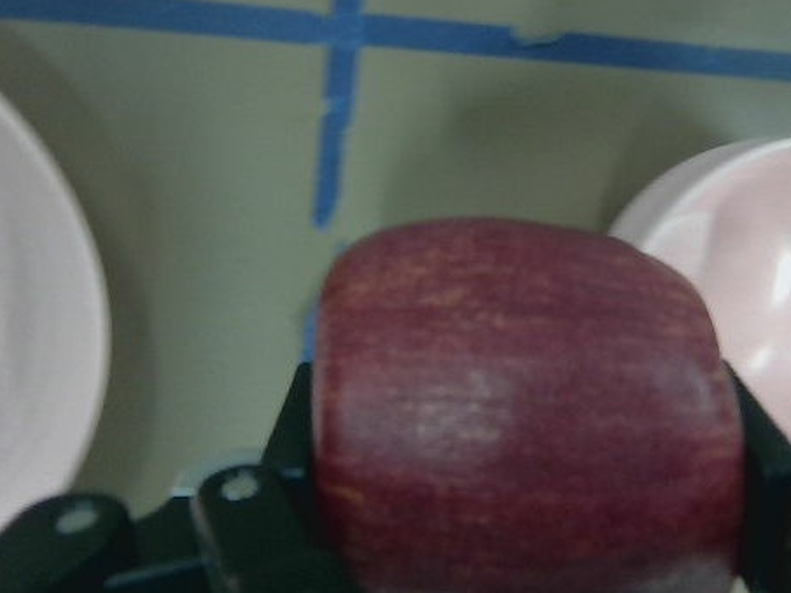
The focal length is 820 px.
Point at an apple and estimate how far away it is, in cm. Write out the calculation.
Location: (527, 406)
Edges: (314, 422), (739, 422)
Span in the image = 739 − 314 = 425 px
Real span ≈ 6.4 cm
Distance = focal length × real span ÷ span in the image = 820 × 6.4 ÷ 425 = 12.3 cm
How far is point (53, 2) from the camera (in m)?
0.225
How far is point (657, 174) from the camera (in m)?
0.285
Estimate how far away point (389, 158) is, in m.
0.260
